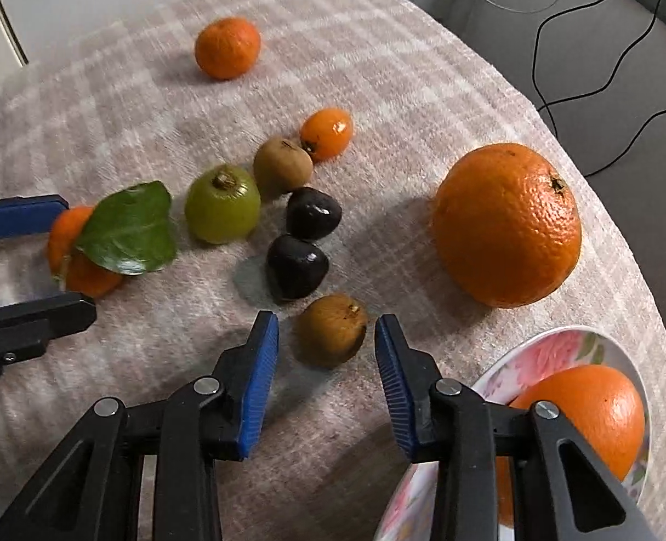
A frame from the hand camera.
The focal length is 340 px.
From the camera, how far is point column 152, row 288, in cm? 13 cm or so.
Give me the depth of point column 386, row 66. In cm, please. Estimated at 20 cm.
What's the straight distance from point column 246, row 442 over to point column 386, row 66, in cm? Around 22 cm, point to point.
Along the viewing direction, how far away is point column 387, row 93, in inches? It's roughly 7 in from the lens.
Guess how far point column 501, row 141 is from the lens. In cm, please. 19 cm.
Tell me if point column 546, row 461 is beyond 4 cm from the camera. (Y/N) Y.
